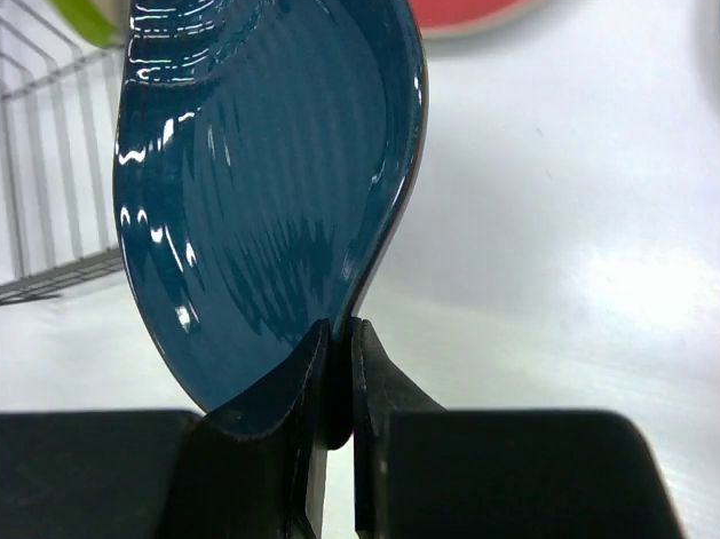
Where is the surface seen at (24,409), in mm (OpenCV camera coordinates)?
(-306, 127, 408)

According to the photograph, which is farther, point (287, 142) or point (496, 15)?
point (496, 15)

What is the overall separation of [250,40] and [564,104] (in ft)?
0.692

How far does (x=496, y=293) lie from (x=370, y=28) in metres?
0.195

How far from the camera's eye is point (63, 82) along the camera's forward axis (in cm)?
42.2

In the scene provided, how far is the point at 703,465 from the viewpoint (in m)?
0.247

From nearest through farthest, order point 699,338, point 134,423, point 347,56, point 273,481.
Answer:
1. point 134,423
2. point 273,481
3. point 347,56
4. point 699,338

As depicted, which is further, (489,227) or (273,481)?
(489,227)

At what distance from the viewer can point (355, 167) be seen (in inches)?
5.93

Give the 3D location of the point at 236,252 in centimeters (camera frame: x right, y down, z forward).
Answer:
(-4.9, -0.7, 18.0)

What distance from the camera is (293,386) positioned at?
0.297 feet

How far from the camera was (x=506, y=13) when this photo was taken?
0.286 metres

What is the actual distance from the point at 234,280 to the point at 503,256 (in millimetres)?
178

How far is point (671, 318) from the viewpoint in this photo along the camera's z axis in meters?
0.258

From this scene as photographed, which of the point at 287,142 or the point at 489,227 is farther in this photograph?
the point at 489,227

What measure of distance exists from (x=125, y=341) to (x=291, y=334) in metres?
0.268

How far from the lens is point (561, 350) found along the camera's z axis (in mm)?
275

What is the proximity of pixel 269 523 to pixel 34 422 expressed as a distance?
0.132ft

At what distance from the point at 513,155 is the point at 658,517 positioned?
28.9 centimetres

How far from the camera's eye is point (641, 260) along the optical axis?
0.264m

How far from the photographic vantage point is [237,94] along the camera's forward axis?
166mm

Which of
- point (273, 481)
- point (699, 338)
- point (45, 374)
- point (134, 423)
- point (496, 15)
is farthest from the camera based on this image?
point (45, 374)

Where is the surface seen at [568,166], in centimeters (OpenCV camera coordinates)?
(13.0, -6.4, 28.0)
